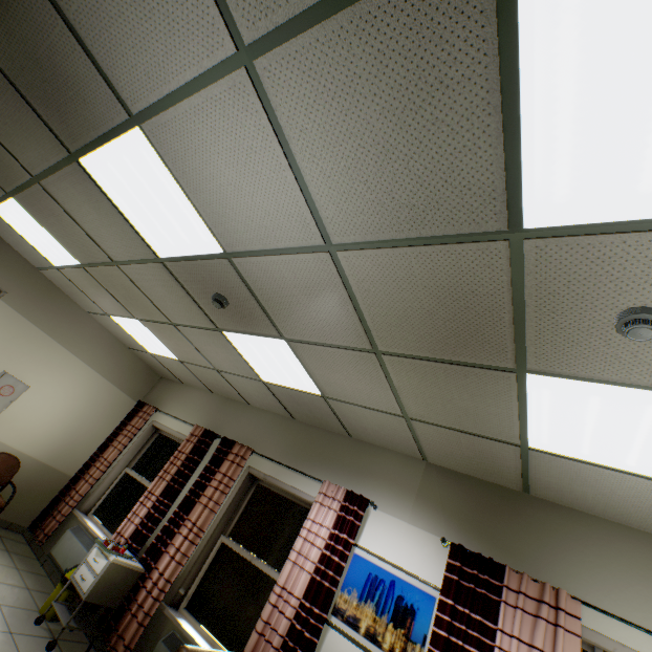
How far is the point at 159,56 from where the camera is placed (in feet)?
5.34

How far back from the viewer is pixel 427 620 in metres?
2.98

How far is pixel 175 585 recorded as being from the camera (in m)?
4.01

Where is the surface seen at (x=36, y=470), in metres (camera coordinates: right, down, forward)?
(-4.95, 2.46, 5.69)

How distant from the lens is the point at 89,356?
6.20 meters

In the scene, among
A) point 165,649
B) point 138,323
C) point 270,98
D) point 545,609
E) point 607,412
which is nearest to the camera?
point 270,98

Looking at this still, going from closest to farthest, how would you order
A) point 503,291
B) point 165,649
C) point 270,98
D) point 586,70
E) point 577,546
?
point 586,70 < point 270,98 < point 503,291 < point 577,546 < point 165,649

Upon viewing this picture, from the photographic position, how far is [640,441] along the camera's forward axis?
2081mm

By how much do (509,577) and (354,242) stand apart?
10.1 feet

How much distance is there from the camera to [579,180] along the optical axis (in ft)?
4.05

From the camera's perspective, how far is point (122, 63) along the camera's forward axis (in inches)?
69.2

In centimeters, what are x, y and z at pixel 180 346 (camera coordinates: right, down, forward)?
(-218, 30, 501)

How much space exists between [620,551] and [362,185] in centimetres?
362

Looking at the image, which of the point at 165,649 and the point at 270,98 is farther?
the point at 165,649

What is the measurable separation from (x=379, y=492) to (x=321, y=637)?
1.41 meters

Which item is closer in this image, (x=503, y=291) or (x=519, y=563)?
(x=503, y=291)

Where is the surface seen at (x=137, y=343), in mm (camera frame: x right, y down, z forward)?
(-3435, 313, 6080)

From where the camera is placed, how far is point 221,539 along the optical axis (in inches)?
171

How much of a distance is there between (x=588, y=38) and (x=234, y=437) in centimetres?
553

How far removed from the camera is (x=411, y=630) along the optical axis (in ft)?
9.73

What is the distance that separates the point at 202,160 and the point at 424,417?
2.73 m

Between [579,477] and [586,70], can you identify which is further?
[579,477]

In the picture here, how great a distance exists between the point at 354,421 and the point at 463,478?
1305 mm
